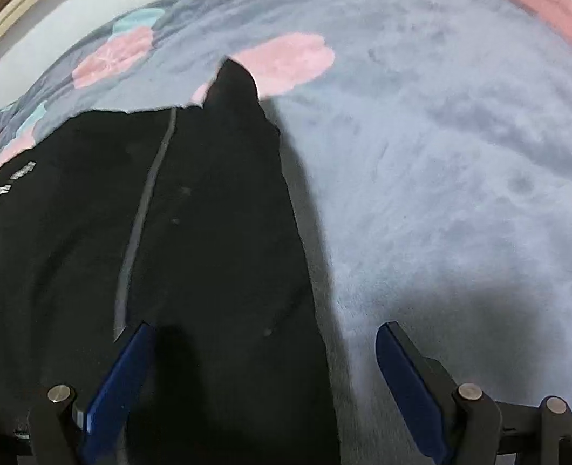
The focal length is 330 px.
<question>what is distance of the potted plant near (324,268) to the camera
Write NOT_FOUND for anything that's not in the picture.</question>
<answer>NOT_FOUND</answer>
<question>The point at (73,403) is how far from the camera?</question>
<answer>5.9 cm.</answer>
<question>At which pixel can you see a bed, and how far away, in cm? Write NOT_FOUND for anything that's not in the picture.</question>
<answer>(484,201), 17.3 cm</answer>
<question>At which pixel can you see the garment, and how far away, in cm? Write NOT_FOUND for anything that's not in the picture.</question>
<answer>(139,288), 12.3 cm</answer>
